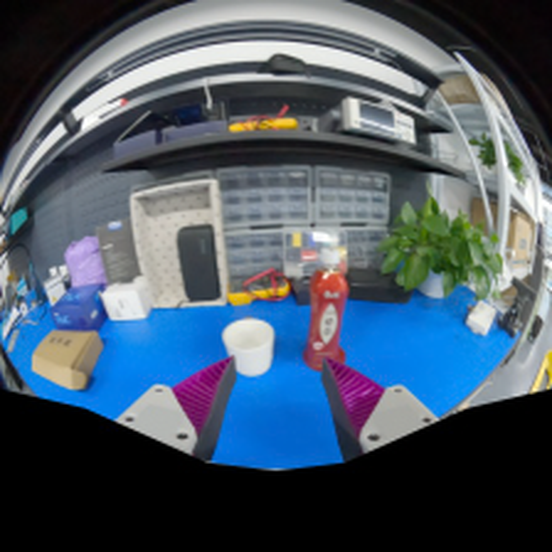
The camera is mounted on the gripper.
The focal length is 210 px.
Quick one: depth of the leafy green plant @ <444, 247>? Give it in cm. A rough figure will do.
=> 47 centimeters
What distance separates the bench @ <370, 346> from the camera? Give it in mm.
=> 426 millimeters
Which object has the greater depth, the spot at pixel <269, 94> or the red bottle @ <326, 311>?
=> the spot at pixel <269, 94>
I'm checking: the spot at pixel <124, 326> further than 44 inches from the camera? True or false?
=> false
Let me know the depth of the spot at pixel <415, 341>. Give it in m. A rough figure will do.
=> 0.42 meters
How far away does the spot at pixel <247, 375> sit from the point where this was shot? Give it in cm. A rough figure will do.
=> 37 centimeters
